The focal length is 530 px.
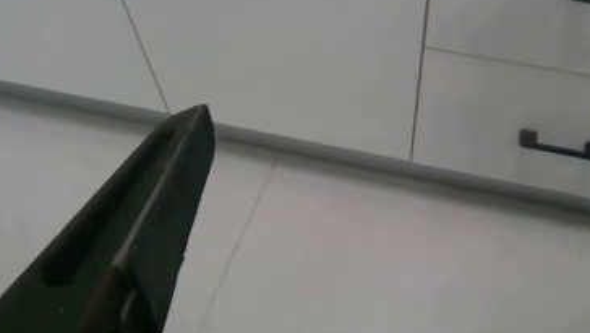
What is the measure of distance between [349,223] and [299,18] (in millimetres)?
339

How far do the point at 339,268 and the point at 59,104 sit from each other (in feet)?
1.918

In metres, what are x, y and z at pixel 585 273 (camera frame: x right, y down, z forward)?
(0.428, 0.160, 0.732)

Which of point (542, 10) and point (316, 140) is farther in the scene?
point (316, 140)

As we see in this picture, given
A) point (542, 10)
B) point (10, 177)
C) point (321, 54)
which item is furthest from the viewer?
point (10, 177)

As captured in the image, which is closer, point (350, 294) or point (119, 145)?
point (350, 294)

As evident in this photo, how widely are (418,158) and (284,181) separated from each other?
0.234 meters

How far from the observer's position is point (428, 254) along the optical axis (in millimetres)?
772

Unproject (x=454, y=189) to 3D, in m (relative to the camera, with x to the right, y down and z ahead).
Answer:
(0.258, 0.037, 0.834)

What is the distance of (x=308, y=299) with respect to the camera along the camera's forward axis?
0.744 metres

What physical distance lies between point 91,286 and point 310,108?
64.8 centimetres

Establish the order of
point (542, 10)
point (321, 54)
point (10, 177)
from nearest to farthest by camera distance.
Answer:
point (542, 10) < point (321, 54) < point (10, 177)

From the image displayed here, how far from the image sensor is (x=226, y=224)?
82.6cm

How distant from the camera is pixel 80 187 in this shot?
888 mm

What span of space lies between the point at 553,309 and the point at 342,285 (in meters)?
0.300

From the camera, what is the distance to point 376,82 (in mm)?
645

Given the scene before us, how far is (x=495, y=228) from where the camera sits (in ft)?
2.588

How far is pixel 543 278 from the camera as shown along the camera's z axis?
0.732 metres

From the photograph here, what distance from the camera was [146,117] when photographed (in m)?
0.934

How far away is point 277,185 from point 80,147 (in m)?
0.344

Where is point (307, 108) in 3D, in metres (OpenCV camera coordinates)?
(0.017, -0.080, 0.724)

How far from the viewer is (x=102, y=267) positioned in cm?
8.6

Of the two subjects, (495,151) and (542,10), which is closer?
(542,10)
